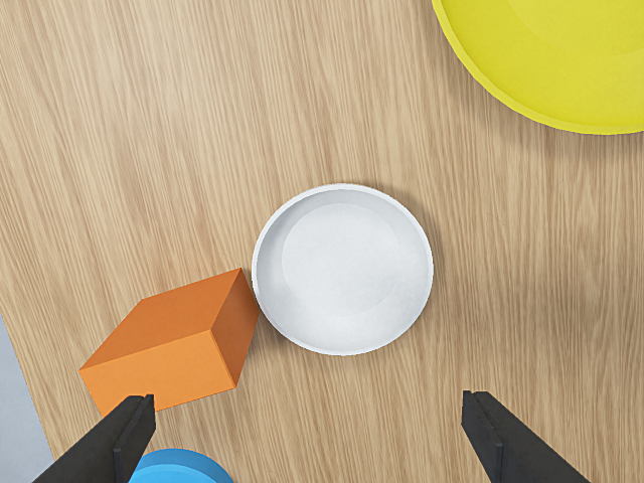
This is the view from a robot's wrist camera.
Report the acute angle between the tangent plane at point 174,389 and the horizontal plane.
0 deg
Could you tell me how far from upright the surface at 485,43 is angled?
65 deg
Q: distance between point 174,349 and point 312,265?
11.2 cm
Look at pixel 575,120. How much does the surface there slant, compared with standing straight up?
47 deg
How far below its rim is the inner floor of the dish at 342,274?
2.4 cm
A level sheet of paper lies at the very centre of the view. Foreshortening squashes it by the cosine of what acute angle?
17 deg
